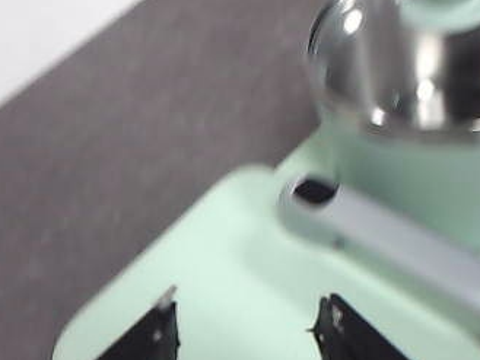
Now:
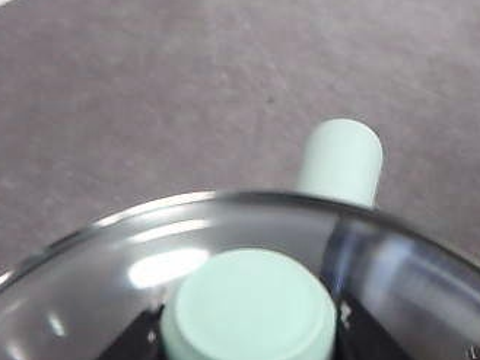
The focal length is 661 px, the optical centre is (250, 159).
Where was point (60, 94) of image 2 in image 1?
out of view
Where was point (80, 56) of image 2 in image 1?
out of view
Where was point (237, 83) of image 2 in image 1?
out of view
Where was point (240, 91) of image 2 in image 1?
out of view
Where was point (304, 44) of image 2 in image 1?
out of view
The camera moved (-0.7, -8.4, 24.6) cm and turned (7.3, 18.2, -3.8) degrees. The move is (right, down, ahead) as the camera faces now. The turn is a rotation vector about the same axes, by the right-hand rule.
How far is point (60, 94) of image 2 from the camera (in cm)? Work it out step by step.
Match in image 1: out of view, so can't triangulate
Estimated depth ≈ 50.8 cm
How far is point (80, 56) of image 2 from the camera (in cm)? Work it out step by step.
Match in image 1: out of view, so can't triangulate
Estimated depth ≈ 55.4 cm
